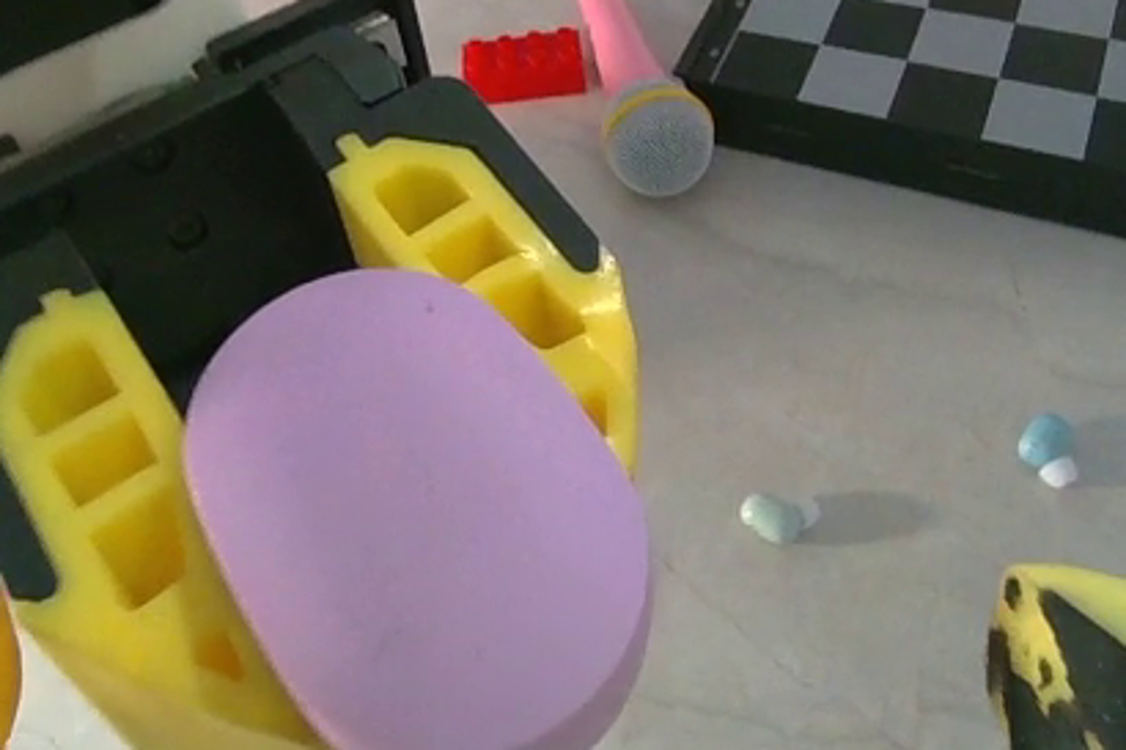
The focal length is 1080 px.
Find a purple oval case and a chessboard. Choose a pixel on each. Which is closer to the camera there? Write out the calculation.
Purple oval case: pixel (413, 537), depth ~ 10.5 cm
Chessboard: pixel (1072, 64), depth ~ 47.6 cm
Depths: 10.5 < 47.6
Answer: purple oval case
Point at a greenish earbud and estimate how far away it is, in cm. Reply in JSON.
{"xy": [775, 515], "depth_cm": 39.1}
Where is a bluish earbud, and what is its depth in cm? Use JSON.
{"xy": [1047, 443], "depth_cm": 39.3}
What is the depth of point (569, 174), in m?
0.536
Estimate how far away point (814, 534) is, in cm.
39.8
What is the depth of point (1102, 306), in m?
0.442
